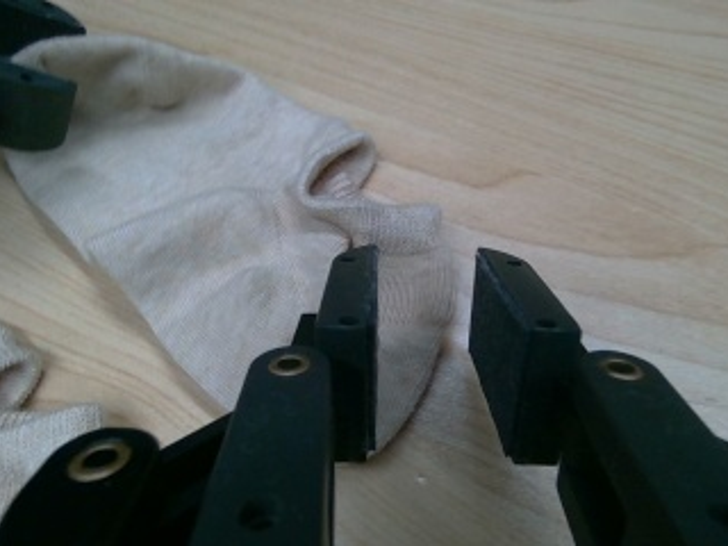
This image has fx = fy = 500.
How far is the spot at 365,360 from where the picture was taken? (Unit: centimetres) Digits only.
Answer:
7.3
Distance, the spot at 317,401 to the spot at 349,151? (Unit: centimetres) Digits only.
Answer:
10.3
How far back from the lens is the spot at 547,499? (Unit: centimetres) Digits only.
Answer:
9.9
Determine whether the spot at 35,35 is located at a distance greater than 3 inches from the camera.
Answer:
Yes
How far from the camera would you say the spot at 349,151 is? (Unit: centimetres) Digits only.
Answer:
15.0
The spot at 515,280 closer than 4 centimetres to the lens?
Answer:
No
